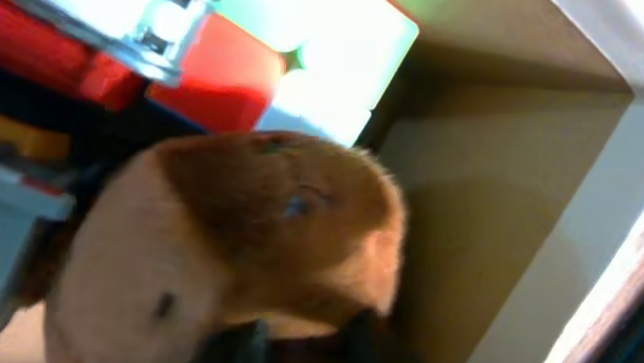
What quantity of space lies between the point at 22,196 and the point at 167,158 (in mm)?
25

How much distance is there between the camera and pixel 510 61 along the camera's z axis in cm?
9.1

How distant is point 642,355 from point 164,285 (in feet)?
0.94

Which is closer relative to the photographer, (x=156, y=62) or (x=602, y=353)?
(x=156, y=62)

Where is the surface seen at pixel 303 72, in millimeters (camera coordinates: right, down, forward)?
(-4, -25, 90)

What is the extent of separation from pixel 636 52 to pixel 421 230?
0.06 m

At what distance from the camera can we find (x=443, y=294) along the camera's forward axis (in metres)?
0.10

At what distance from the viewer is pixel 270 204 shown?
0.236ft

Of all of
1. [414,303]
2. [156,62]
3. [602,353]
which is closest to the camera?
[156,62]

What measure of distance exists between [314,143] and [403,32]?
0.04 m

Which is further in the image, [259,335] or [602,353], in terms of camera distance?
[602,353]

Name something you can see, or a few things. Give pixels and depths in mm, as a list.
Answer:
- brown plush (239,241): 68 mm

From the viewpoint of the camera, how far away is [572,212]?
0.08m

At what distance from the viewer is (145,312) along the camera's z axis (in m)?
0.07

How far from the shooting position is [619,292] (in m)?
0.23

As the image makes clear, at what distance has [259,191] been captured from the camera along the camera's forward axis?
0.07 m

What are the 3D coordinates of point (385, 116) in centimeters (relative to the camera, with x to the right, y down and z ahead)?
(2.3, -2.4, 14.8)

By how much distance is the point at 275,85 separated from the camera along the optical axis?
8.9 centimetres
